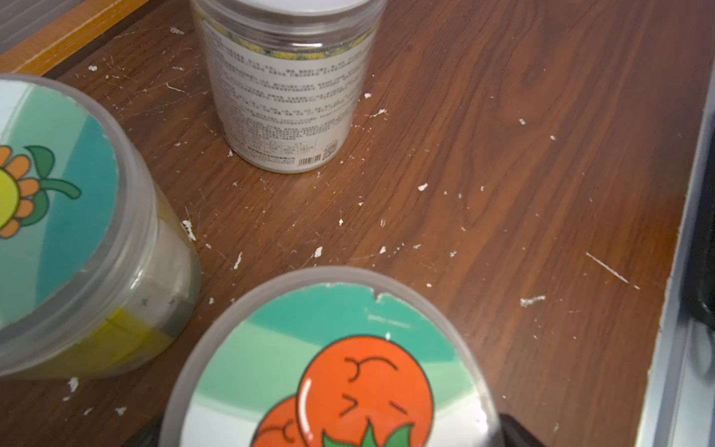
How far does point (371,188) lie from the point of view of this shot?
210 millimetres, roughly.
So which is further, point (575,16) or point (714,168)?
Point (575,16) is further away.
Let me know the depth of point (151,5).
I'd estimate 224 millimetres.
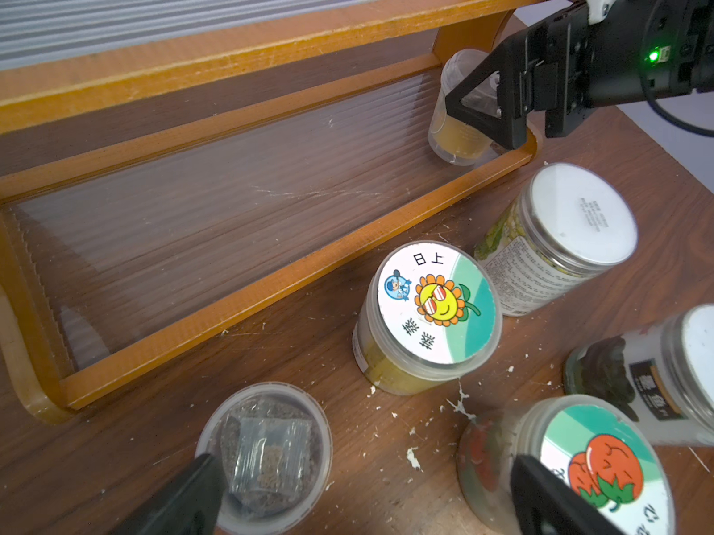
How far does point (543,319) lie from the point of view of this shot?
292 millimetres, roughly.
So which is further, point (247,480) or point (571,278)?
Point (571,278) is further away.
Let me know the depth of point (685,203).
I'd estimate 419 millimetres.
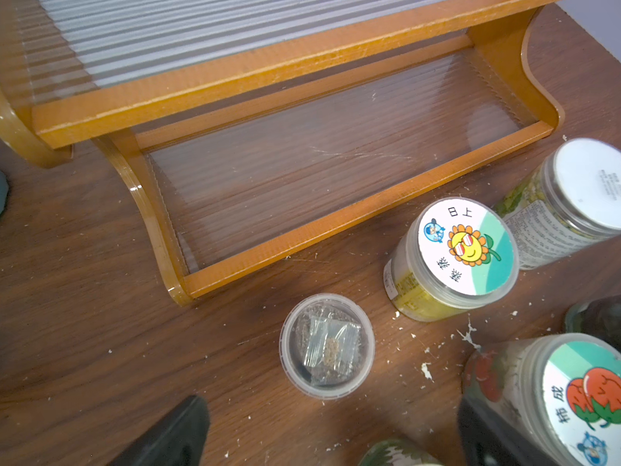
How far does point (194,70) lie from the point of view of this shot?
153 millimetres, roughly.
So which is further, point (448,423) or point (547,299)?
Point (547,299) is further away.
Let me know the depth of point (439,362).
I'd estimate 238 millimetres.
